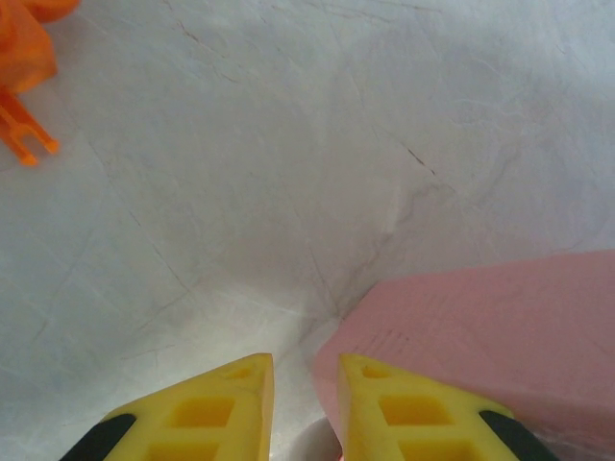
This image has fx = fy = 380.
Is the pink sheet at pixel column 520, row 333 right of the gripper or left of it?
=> Right.
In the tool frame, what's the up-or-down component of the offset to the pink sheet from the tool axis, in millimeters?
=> Up: 19 mm.
